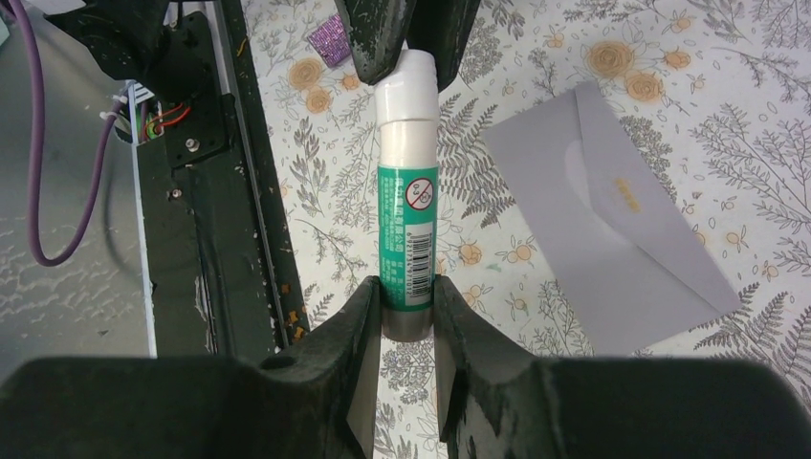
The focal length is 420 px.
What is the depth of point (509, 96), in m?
0.385
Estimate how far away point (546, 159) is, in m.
0.360
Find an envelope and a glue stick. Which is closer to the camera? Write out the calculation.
Envelope: at (646, 287), depth ≈ 31.7 cm
Glue stick: at (406, 96), depth ≈ 11.9 cm
Compare the depths: 11.9 < 31.7
Closer to the camera: glue stick
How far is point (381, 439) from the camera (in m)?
0.328
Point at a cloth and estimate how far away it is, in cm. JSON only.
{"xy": [696, 64], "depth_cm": 35.6}
